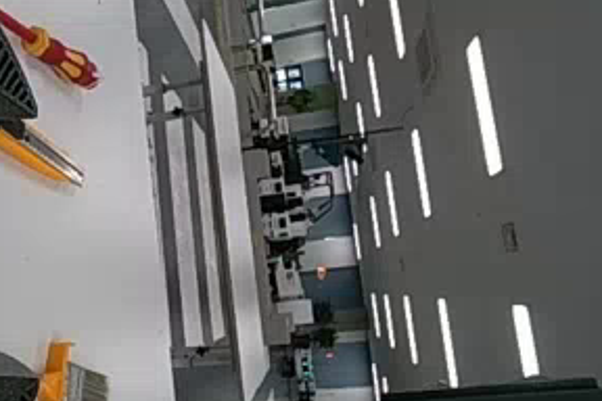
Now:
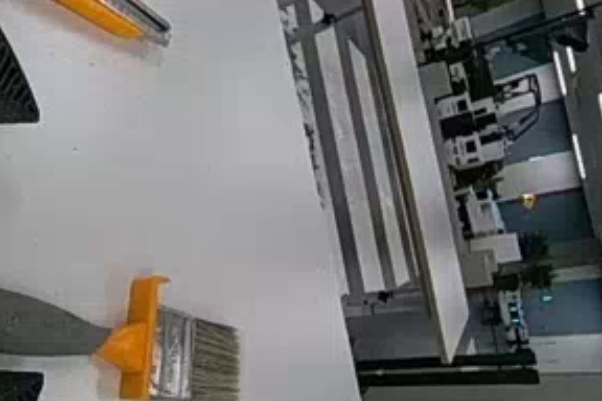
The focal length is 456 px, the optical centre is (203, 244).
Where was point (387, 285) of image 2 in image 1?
[205, 340]
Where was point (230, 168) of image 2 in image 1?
[109, 262]
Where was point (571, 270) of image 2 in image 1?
[348, 333]
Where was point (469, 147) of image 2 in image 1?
[281, 223]
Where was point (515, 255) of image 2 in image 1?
[308, 319]
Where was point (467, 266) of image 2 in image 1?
[272, 325]
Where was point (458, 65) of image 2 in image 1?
[277, 153]
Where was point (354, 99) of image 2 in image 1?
[192, 170]
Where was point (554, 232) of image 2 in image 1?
[338, 301]
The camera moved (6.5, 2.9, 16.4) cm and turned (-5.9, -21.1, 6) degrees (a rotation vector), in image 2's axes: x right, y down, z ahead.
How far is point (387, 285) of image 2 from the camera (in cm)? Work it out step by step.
Match in image 1: (205, 340)
Lens distortion: small
With the camera's turn undone = (205, 340) rotated by (5.9, 21.1, -6) degrees = (388, 287)
Shift in y = 287 - 285 = 2 px, too small to triangulate
Estimated depth ≈ 359.6 cm
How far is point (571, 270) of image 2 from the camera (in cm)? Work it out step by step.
Match in image 1: (348, 333)
Lens distortion: small
With the camera's turn undone = (348, 333) rotated by (5.9, 21.1, -6) degrees = (573, 270)
Shift in x = 573 - 571 = 2 px, too small to triangulate
Estimated depth ≈ 1092.9 cm
